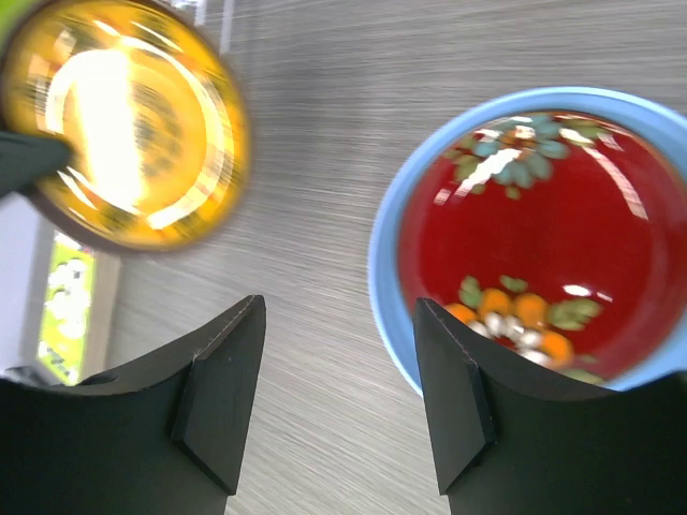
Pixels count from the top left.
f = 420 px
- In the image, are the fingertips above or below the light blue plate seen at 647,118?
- below
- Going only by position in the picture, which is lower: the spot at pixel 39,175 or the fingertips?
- the fingertips
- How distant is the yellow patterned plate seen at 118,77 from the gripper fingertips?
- approximately 19.1 cm
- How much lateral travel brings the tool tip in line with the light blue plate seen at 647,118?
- right by 14.8 cm
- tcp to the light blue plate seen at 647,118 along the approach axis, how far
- approximately 9.8 cm
